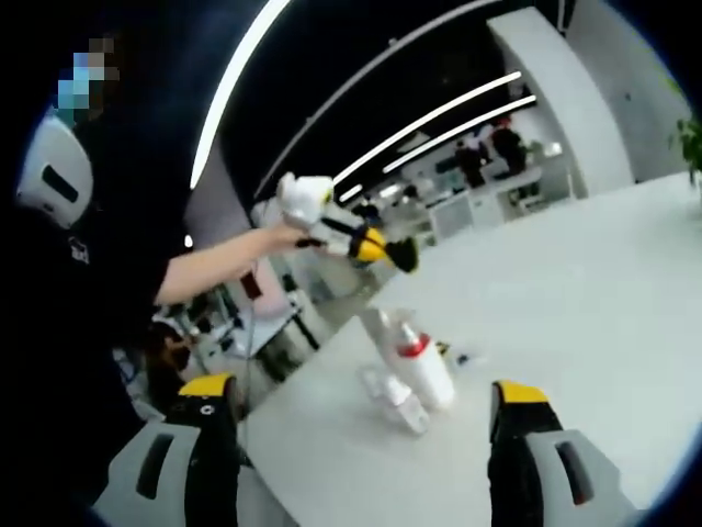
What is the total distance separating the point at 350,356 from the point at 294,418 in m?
0.225

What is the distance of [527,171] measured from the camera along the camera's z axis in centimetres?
221.7

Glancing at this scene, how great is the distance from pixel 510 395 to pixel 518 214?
8.343 feet

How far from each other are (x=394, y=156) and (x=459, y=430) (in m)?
5.423

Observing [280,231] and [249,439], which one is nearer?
[280,231]

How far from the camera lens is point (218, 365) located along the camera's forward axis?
1494 mm

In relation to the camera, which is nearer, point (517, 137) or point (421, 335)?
point (421, 335)

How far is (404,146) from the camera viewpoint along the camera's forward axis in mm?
4599

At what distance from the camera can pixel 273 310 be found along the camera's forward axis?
859 millimetres

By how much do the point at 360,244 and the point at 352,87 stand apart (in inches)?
116.55

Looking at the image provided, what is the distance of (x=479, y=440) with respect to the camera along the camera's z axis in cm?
20.7

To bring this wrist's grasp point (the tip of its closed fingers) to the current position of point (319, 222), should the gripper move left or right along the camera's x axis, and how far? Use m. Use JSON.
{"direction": "left", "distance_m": 0.083}

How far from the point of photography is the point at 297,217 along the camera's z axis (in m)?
0.326

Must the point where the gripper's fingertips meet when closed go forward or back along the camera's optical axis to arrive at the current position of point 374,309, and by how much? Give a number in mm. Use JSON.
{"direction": "forward", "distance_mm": 163}

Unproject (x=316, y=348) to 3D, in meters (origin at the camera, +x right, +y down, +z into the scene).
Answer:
(-0.215, 0.321, 0.981)

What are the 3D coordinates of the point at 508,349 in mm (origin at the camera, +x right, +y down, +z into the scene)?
(237, 122, 320)

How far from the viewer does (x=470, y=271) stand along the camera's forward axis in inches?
26.73

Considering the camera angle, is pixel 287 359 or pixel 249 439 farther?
pixel 287 359

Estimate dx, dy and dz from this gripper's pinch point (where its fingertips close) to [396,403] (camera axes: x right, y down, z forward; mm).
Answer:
(26, 98, 122)

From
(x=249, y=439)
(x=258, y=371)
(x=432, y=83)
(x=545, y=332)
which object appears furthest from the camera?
(x=432, y=83)

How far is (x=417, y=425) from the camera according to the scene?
0.843 feet

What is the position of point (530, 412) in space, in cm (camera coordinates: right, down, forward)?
(6.2, 5.1, 6.0)

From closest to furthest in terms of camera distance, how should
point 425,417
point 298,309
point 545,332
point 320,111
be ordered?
point 425,417, point 545,332, point 298,309, point 320,111

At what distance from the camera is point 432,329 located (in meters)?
0.506

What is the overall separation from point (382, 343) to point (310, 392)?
31.9 centimetres

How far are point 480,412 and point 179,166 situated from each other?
332.3 cm

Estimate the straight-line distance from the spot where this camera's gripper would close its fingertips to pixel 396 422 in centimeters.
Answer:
21.6
